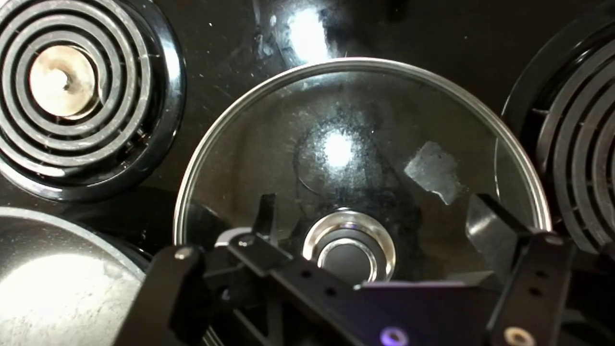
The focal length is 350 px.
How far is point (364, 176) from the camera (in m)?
0.253
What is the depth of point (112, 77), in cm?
26.8
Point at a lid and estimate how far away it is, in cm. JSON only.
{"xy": [357, 136], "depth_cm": 25.3}
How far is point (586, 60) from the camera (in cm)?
23.3
